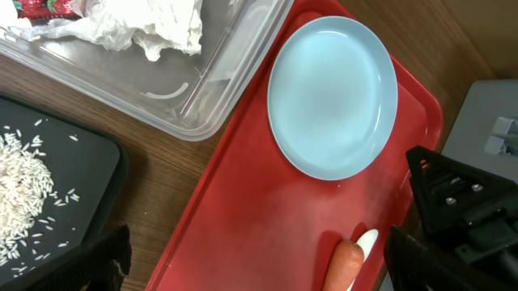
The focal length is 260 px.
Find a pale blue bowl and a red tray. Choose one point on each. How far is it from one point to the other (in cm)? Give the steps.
Pale blue bowl: pixel (333, 87), depth: about 31.7 cm
Red tray: pixel (269, 217), depth: about 30.7 cm
Offset in the image plane: about 17.3 cm
Depth offset = 31.7 - 30.7 = 1.0 cm
Distance = sqrt(offset in the image plane^2 + depth offset^2) = sqrt(17.3^2 + 1.0^2) = 17.3 cm
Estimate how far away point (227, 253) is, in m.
0.291
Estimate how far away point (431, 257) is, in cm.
7.0
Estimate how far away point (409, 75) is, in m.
0.352
